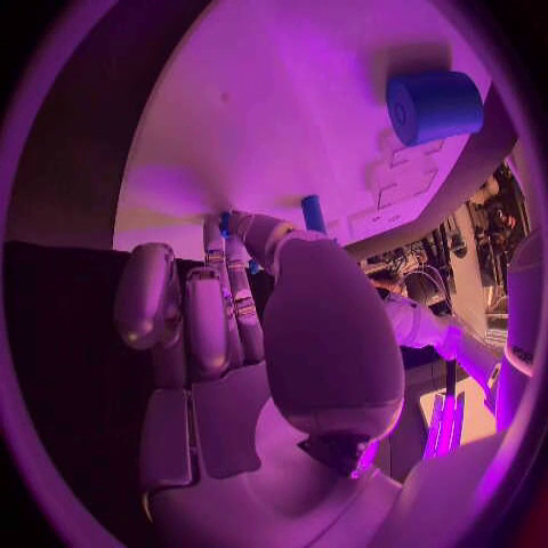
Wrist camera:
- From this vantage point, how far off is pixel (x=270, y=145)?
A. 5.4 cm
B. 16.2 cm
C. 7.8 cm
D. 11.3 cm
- C
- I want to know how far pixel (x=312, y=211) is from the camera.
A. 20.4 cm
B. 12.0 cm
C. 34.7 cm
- B
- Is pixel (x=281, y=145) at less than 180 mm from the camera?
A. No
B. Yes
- B
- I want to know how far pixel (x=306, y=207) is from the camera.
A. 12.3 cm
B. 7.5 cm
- A
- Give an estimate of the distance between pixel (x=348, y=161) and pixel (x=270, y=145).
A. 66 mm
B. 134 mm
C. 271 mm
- A
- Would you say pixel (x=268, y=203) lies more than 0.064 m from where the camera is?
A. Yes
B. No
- A
